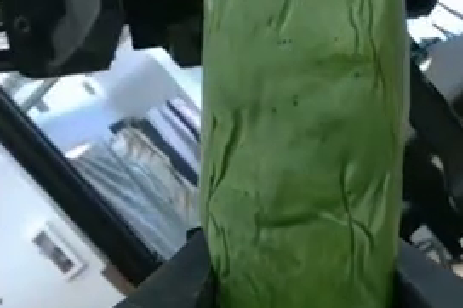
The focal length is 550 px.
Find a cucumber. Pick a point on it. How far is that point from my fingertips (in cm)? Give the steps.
Where the fingertips would meet: at (296, 251), depth ≈ 10.9 cm
Cucumber: at (303, 0), depth ≈ 8.2 cm
Ahead = object depth − fingertip depth = 8.2 − 10.9 = -2.7 cm
Right of the fingertips ≈ -0.1 cm
Down from the fingertips ≈ -4.2 cm
Total distance = √(ahead² + right² + down²) = √((-2.7)² + (-0.1)² + (-4.2)²) = 5.0 cm
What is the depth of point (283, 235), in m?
0.083
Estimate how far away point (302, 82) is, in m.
0.083
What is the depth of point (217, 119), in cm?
8.6
